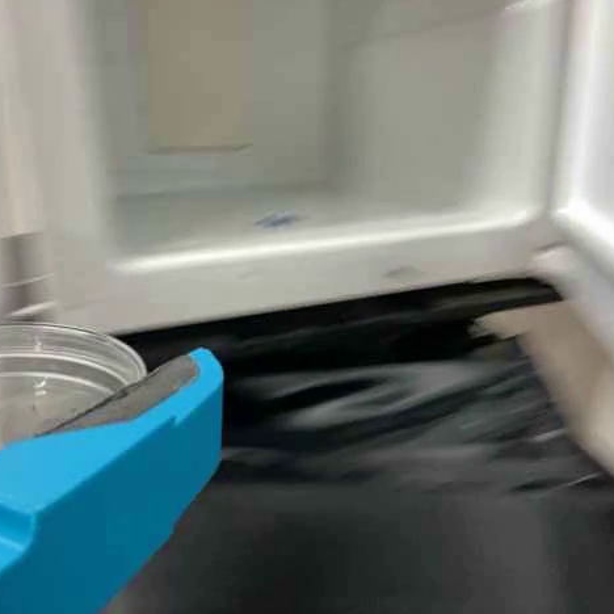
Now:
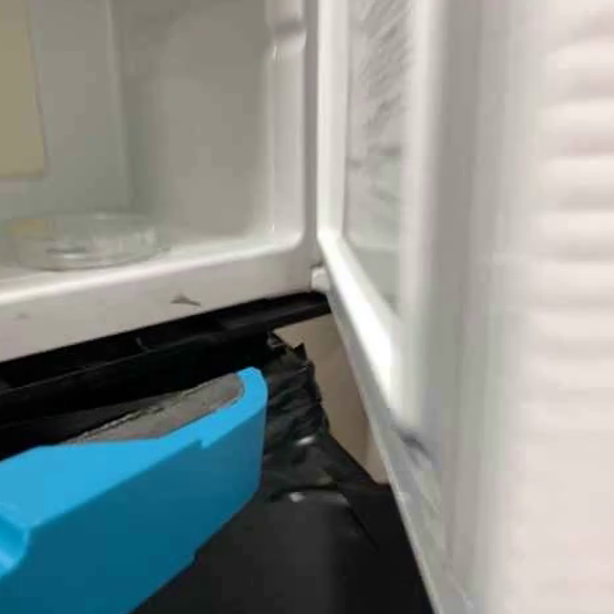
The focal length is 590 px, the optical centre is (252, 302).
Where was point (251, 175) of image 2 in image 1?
[471, 145]
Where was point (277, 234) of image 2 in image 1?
[504, 208]
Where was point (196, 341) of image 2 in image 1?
[403, 319]
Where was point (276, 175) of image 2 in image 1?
[503, 144]
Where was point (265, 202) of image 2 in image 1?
[487, 175]
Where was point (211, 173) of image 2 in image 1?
[423, 145]
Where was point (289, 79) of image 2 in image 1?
[531, 36]
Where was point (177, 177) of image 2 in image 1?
[381, 151]
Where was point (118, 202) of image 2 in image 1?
[314, 178]
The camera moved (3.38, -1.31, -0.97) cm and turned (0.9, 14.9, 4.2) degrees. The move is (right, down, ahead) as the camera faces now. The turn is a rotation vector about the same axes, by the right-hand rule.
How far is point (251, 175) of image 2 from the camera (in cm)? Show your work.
Same point in image 1: (471, 145)
Lens distortion: small
Without the rotation = (471, 145) rotated by (-0.9, -14.9, -4.2) degrees = (297, 154)
Disparity in x = 297 - 251 = 46 px
Pixels from centre = 297 - 252 = 45 px
Depth = (focal length · move right - pixels from centre · move ahead) / disparity = (590 · 3.38 - 45 · (-0.97)) / 46 = (1994.2 - (-43.65)) / 46 = 2037.85 / 46 = 44.3 cm
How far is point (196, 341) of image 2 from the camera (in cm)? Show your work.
Same point in image 1: (403, 319)
Lens distortion: small
Without the rotation = (403, 319) rotated by (-0.9, -14.9, -4.2) degrees = (248, 322)
Disparity in x = 248 - 196 = 52 px
Pixels from centre = 248 - 252 = -4 px
Depth = (focal length · move right - pixels from centre · move ahead) / disparity = (590 · 3.38 - (-4) · (-0.97)) / 52 = (1994.2 - 3.88) / 52 = 1990.32 / 52 = 38.3 cm
